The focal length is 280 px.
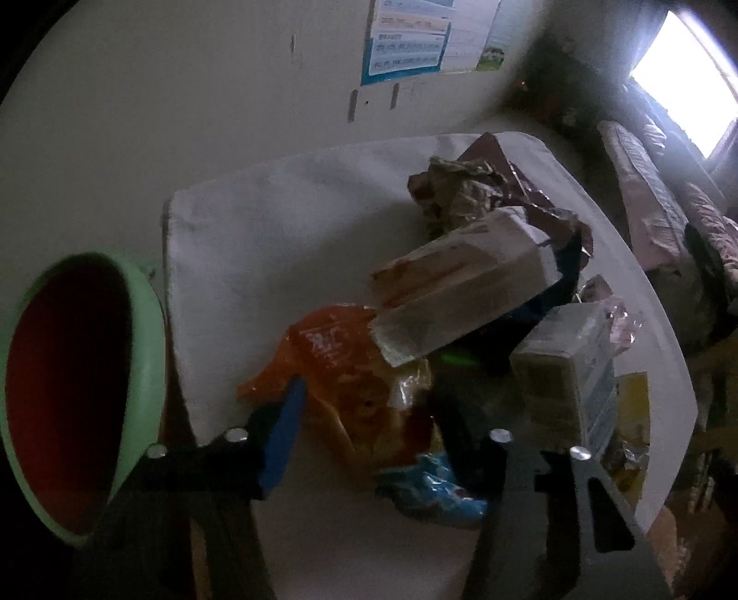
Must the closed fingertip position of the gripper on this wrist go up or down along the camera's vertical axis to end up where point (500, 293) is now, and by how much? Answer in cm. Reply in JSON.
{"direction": "up", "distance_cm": 4.3}

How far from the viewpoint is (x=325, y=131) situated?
0.515 metres

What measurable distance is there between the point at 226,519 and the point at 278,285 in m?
0.150

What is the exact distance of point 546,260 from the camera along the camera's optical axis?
125 mm

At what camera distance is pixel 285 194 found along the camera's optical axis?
8.58 inches

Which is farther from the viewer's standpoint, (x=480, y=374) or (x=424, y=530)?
(x=480, y=374)

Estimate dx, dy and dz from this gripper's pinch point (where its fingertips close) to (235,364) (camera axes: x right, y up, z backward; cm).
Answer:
(-7.8, 0.4, -2.3)

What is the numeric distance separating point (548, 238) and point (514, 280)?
1.68 inches

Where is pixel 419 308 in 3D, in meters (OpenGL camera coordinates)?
(0.021, 0.002, -0.118)

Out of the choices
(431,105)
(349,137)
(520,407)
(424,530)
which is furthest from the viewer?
(431,105)

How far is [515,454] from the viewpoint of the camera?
0.214 ft

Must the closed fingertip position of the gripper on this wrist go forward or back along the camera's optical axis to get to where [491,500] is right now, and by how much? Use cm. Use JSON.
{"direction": "back", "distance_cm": 7.7}

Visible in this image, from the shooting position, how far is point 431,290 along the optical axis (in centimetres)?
12.1

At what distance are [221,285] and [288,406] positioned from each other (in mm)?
117

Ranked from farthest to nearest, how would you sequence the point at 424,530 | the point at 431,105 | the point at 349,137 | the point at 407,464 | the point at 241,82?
the point at 431,105 > the point at 349,137 > the point at 241,82 > the point at 424,530 > the point at 407,464

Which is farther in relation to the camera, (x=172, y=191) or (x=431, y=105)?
(x=431, y=105)

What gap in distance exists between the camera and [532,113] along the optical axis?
1.540 meters

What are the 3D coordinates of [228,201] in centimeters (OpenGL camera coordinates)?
(-12.0, 9.5, -20.9)

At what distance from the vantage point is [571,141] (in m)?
1.501

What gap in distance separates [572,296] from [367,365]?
0.468 ft

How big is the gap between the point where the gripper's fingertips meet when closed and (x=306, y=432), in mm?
47

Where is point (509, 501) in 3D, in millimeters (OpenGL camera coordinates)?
(33, -44, -49)

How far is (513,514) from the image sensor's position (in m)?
0.045

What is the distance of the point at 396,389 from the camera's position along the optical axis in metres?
0.113

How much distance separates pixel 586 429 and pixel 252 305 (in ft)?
0.680

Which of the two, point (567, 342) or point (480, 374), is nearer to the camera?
point (567, 342)

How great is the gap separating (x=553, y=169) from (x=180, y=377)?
0.496m
